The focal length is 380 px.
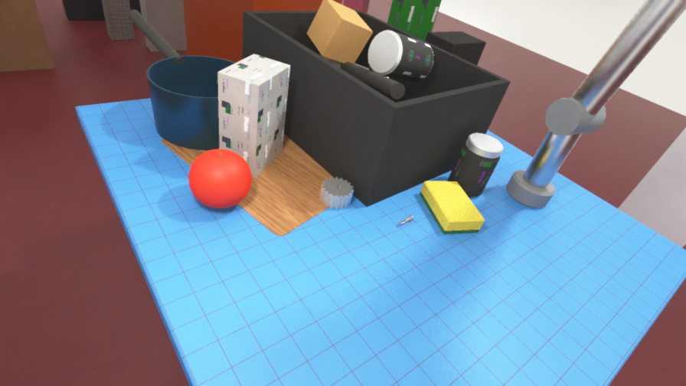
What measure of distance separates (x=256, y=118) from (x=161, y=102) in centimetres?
17.2

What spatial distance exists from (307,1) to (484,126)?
127.5cm

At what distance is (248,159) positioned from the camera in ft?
1.874

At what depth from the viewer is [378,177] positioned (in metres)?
0.557

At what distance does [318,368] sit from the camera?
376 mm

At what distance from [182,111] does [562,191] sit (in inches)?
27.66

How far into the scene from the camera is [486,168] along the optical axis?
0.617m

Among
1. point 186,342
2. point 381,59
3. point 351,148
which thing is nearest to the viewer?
point 186,342

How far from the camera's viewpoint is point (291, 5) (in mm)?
1630

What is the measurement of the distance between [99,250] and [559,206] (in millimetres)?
1352

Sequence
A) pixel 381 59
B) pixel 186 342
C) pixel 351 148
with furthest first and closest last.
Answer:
1. pixel 381 59
2. pixel 351 148
3. pixel 186 342

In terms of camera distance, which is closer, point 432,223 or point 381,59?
point 432,223

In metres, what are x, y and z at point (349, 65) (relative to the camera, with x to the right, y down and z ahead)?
(0.013, -0.251, 0.742)

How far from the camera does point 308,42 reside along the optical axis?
32.04 inches

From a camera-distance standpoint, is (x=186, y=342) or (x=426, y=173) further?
(x=426, y=173)

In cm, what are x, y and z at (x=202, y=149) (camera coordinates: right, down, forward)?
(-23.2, -7.2, 62.3)

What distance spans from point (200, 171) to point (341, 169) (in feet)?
0.728

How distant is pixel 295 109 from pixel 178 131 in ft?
0.636

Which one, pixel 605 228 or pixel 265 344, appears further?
pixel 605 228

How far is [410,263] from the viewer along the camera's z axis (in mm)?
511

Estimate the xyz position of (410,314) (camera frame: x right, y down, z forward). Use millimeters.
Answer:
(80, 144, 446)

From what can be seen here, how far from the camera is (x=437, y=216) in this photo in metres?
0.584

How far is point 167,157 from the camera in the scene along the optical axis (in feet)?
1.947
